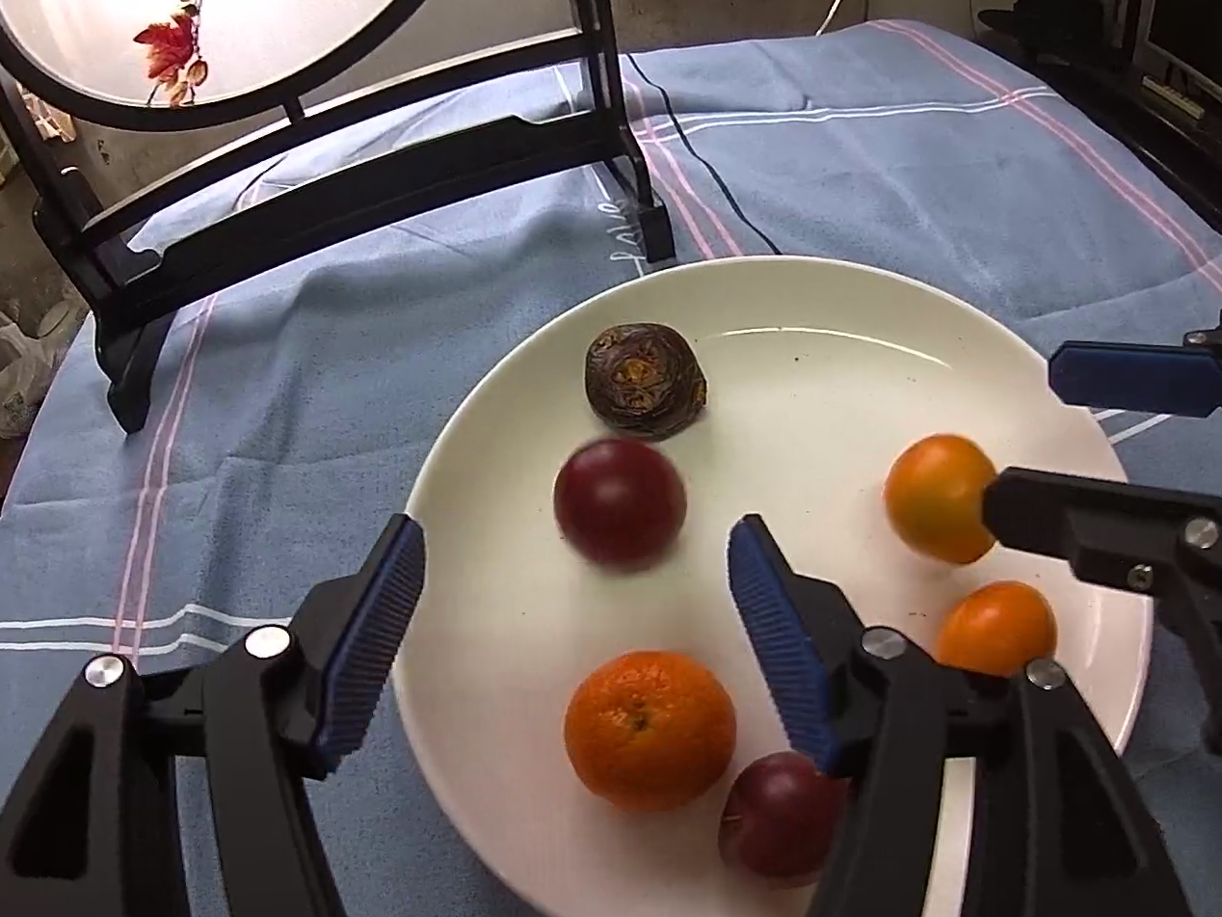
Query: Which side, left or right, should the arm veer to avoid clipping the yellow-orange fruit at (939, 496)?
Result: left
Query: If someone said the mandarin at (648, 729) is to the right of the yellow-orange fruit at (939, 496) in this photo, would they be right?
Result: no
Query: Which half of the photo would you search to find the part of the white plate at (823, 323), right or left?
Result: right
